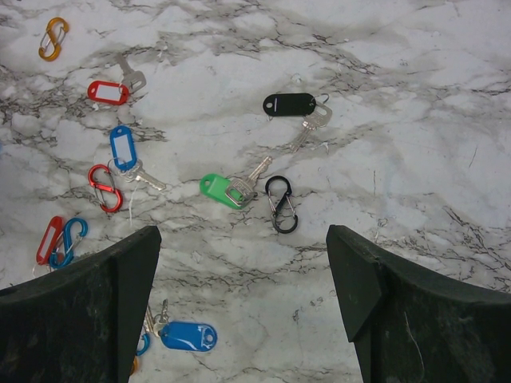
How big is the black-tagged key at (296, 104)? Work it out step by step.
Actual span ≈ 4.8 cm
Edges: (263, 104), (315, 104)
Span in the image = 315 - 263 = 52 px
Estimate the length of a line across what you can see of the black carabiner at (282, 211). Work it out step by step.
Actual span ≈ 5.2 cm
Edges: (274, 175), (288, 233)
Span in the image = sqrt((288 - 274)^2 + (233 - 175)^2) = 60 px
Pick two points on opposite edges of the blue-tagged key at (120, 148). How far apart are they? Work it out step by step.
Actual span ≈ 2.2 cm
Edges: (112, 150), (133, 146)
Span in the image = sqrt((133 - 112)^2 + (150 - 146)^2) = 21 px
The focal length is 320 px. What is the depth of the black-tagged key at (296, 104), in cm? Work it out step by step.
Distance = focal length * actual span / span in the image = 320 * 4.8 / 52 = 29.5 cm
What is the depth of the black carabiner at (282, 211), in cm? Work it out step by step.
Distance = focal length * actual span / span in the image = 320 * 5.2 / 60 = 27.7 cm
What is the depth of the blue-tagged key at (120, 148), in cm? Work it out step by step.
Distance = focal length * actual span / span in the image = 320 * 2.2 / 21 = 33.5 cm
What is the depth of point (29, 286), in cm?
7.8
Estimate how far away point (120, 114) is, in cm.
32.0
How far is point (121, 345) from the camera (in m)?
0.10
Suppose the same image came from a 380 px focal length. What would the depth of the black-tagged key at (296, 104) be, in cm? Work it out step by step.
Distance = focal length * actual span / span in the image = 380 * 4.8 / 52 = 35.1 cm
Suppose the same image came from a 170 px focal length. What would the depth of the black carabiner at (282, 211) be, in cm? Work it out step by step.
Distance = focal length * actual span / span in the image = 170 * 5.2 / 60 = 14.7 cm
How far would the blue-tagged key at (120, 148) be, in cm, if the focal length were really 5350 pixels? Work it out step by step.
Distance = focal length * actual span / span in the image = 5350 * 2.2 / 21 = 560.5 cm
